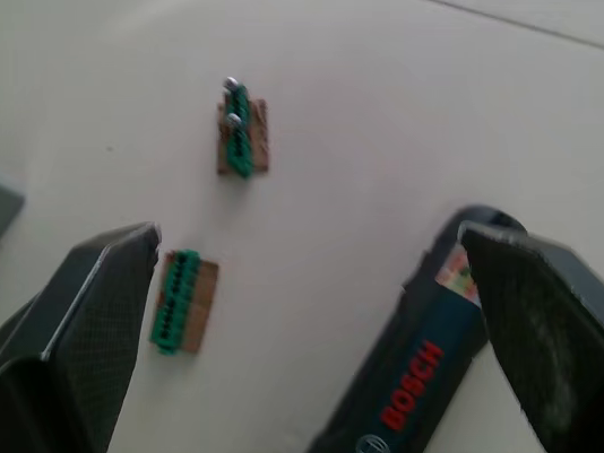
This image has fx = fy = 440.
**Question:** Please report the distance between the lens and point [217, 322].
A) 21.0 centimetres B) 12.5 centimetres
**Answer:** A

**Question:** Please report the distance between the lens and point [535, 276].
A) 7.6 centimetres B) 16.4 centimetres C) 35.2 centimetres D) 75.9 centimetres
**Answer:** A

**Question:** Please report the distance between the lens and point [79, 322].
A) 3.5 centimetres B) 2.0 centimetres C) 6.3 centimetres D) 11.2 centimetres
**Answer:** C

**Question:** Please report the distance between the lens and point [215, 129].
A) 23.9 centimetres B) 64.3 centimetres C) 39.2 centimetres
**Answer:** A

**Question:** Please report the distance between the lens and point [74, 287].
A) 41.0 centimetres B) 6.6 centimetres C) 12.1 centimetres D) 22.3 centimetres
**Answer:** B

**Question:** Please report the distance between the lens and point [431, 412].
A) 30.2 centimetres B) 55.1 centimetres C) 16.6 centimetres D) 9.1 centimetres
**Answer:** C

